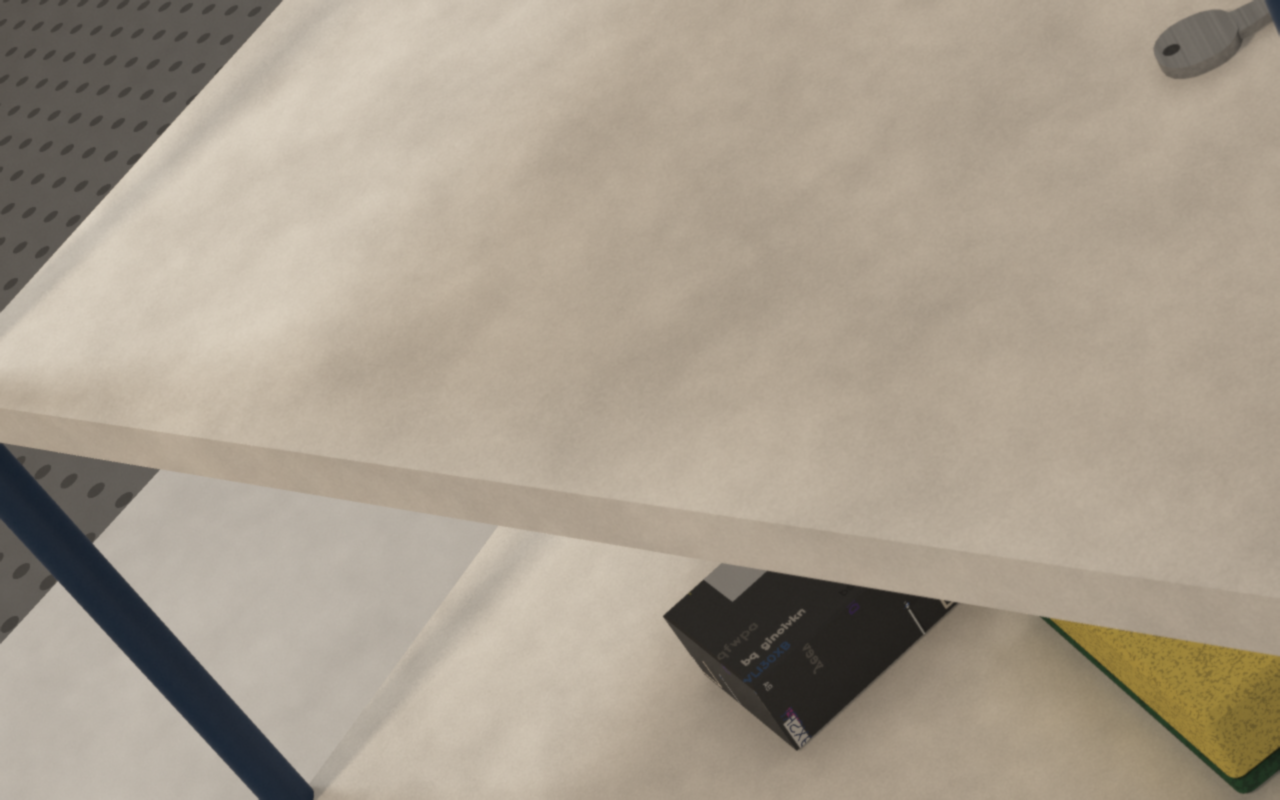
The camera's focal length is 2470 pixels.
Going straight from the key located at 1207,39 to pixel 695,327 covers 12.7 cm.
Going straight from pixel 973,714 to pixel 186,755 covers 33.0 cm.
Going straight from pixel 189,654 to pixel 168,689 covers 1.3 cm.
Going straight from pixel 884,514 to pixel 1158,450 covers 5.5 cm.
